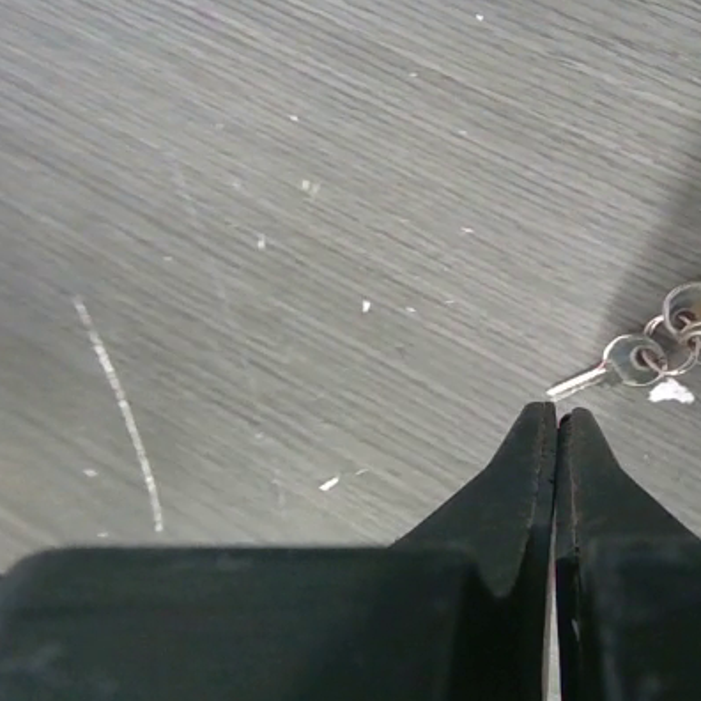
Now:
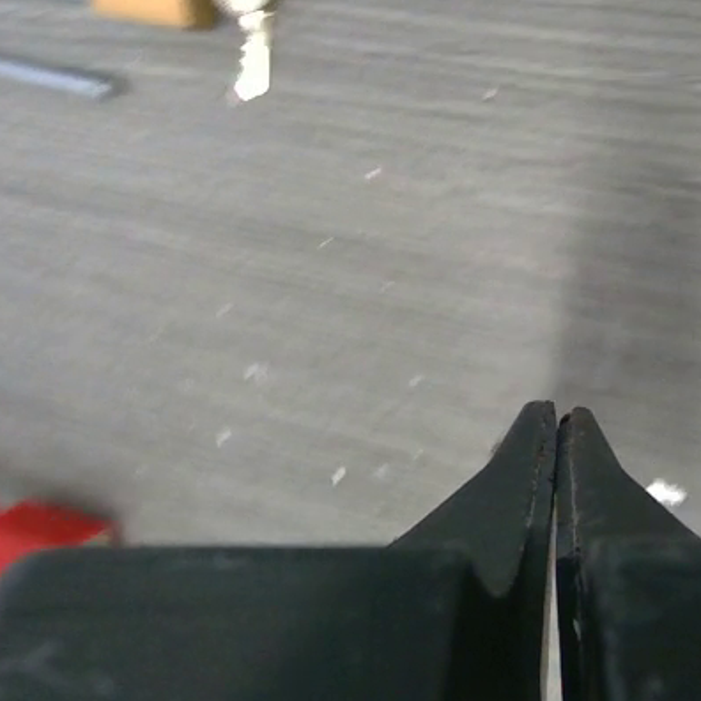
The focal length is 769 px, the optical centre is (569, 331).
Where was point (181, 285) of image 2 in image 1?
[257, 84]
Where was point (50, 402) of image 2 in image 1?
[94, 170]
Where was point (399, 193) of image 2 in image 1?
[499, 43]
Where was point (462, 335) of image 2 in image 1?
[525, 197]
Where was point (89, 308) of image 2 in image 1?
[157, 85]
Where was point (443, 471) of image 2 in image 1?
[470, 324]
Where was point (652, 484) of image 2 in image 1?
[667, 380]
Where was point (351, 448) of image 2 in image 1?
[386, 282]
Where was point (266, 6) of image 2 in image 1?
out of view
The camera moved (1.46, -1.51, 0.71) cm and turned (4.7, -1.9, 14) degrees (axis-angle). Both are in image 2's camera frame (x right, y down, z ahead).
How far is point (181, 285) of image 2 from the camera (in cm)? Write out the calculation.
In image 1: (257, 84)
Lens distortion: small
Without the rotation = (257, 84) rotated by (-4.7, 1.9, -14) degrees = (250, 231)
Disparity in x = 250 - 181 = 69 px
Pixels from centre = 250 - 569 = -319 px
Depth = (focal length * move right - pixels from centre * move ahead) / disparity = (769 * 1.46 - (-319) * 0.71) / 69 = (1122.74 - (-226.49)) / 69 = 1349.23 / 69 = 19.6 cm
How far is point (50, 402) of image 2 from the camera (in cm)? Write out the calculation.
In image 1: (94, 170)
Lens distortion: small
Without the rotation = (94, 170) rotated by (-4.7, 1.9, -14) degrees = (115, 349)
Disparity in x = 115 - 50 = 65 px
Pixels from centre = 115 - 569 = -454 px
Depth = (focal length * move right - pixels from centre * move ahead) / disparity = (769 * 1.46 - (-454) * 0.71) / 65 = (1122.74 - (-322.34)) / 65 = 1445.08 / 65 = 22.2 cm
